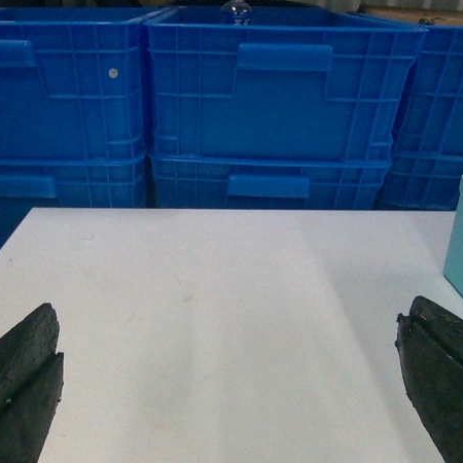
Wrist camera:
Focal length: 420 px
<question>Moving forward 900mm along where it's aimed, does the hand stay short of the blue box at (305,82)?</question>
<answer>No</answer>
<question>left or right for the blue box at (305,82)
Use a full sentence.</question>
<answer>For alignment with the blue box at (305,82), the direction of travel is right.</answer>
